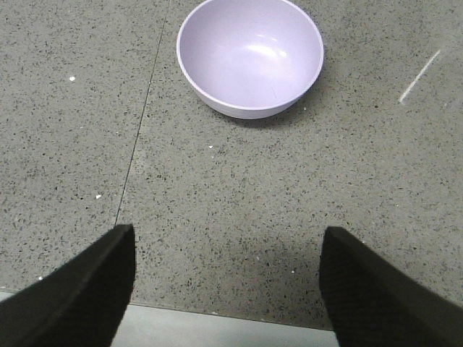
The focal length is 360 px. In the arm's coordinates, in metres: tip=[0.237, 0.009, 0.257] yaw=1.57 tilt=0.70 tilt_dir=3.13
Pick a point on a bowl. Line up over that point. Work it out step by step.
Bowl: pixel (249, 54)
Spot straight below the gripper: (223, 272)
Error right in the image ~ 0.024 m
Error up in the image ~ 0.221 m
Image right, in the arm's axes = (cos(yaw), sin(yaw)) = (cos(1.57), sin(1.57)) = (0.001, 1.000)
Image up, in the arm's axes = (-sin(yaw), cos(yaw)) = (-1.000, 0.001)
Move = error right * image right + error up * image up = 0.024 * (0.001, 1.000) + 0.221 * (-1.000, 0.001) = (-0.221, 0.024) m
Goal = tip + move = (0.237, 0.009) + (-0.221, 0.024) = (0.016, 0.033) m
Length of the move = sqrt((-0.221)**2 + 0.024**2) = 0.222 m
Already lined up (within 0.02 m)? 0.222 >= 0.02, so no
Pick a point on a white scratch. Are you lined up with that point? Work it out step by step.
White scratch: pixel (430, 61)
Spot straight below the gripper: (223, 272)
Error right in the image ~ 0.225 m
Error up in the image ~ 0.228 m
Image right, in the arm's axes = (cos(yaw), sin(yaw)) = (cos(1.57), sin(1.57)) = (0.001, 1.000)
Image up, in the arm's axes = (-sin(yaw), cos(yaw)) = (-1.000, 0.001)
Move = error right * image right + error up * image up = 0.225 * (0.001, 1.000) + 0.228 * (-1.000, 0.001) = (-0.228, 0.225) m
Goal = tip + move = (0.237, 0.009) + (-0.228, 0.225) = (0.009, 0.234) m
Length of the move = sqrt((-0.228)**2 + 0.225**2) = 0.320 m
Lined up (within 0.02 m)? 0.320 >= 0.02, so no
